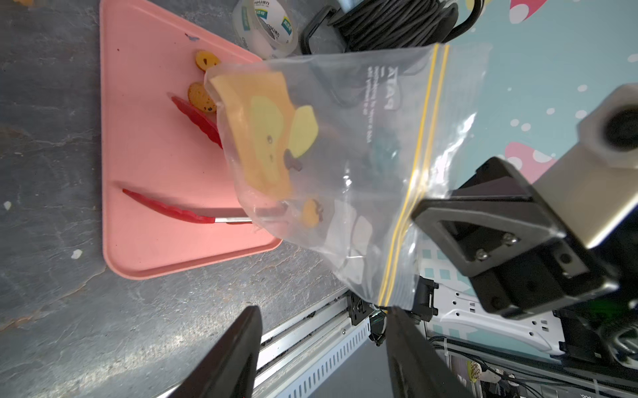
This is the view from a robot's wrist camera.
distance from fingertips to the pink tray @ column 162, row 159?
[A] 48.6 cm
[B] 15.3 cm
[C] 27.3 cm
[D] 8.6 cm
[C]

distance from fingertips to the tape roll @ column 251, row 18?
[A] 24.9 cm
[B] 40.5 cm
[B]

